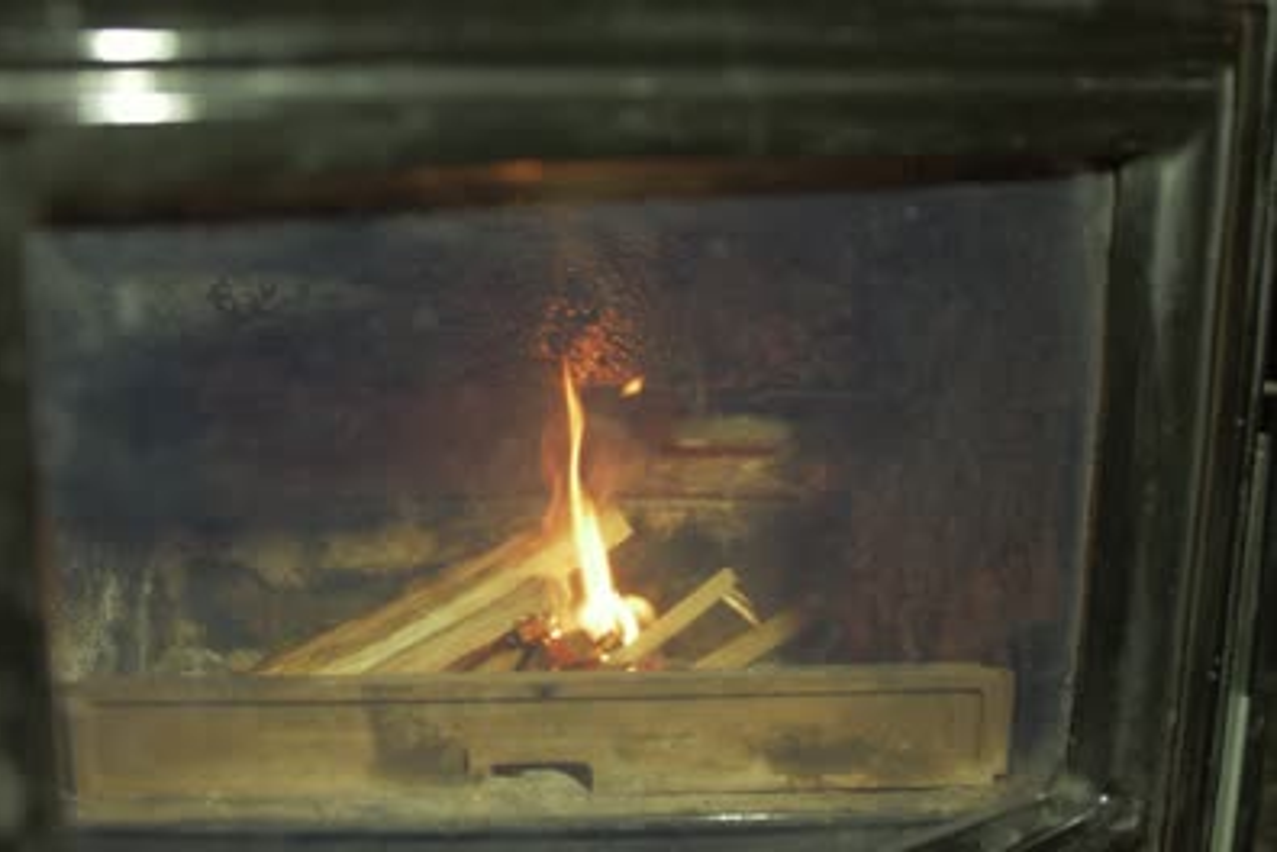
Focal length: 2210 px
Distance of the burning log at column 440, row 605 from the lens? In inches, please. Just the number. 37.1
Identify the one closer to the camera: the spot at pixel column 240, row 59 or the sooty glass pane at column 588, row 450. spot at pixel column 240, row 59
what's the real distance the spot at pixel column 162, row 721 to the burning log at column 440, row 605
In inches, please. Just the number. 5.0
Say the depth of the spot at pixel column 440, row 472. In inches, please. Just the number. 35.8
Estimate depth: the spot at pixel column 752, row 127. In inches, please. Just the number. 27.9
